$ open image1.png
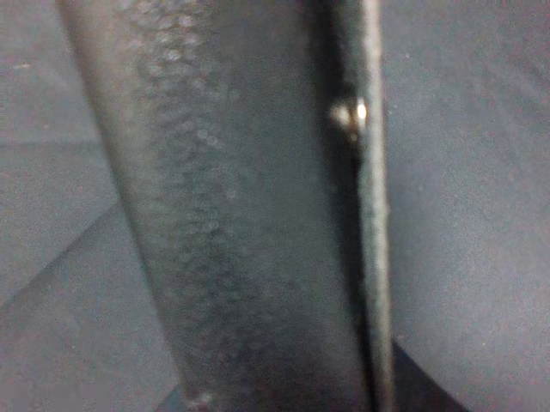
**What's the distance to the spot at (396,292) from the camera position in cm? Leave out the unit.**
31.7

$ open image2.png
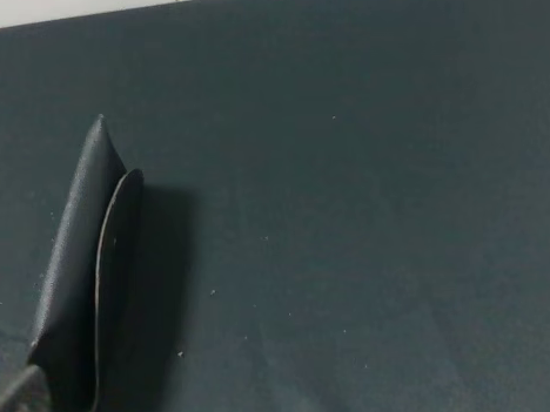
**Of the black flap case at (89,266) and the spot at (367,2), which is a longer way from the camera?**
spot at (367,2)

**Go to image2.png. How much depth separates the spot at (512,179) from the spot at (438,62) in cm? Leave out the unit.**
8.7

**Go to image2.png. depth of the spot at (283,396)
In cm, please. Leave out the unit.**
38.7

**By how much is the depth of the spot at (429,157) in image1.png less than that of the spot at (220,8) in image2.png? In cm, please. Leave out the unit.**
33.0

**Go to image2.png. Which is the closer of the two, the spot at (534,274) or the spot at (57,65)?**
spot at (534,274)

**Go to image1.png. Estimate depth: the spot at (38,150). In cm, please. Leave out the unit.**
30.1

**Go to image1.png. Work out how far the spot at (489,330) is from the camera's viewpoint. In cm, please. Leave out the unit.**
32.2

